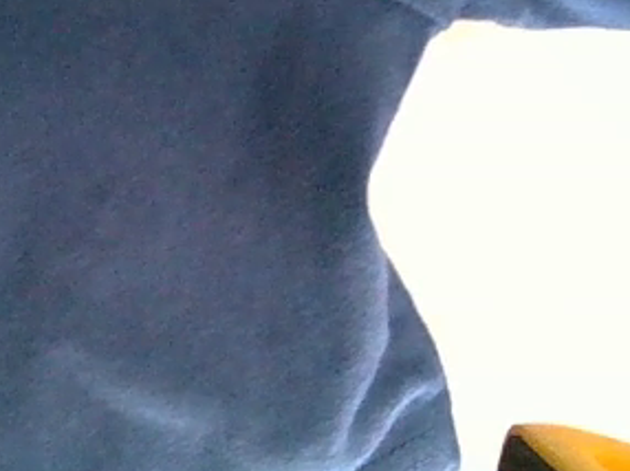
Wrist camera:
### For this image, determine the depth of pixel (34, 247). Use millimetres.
146 mm

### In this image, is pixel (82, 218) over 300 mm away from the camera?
nope

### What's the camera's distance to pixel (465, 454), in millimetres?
215 mm

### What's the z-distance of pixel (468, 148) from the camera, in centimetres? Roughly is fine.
19 cm

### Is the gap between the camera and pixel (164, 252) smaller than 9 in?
yep

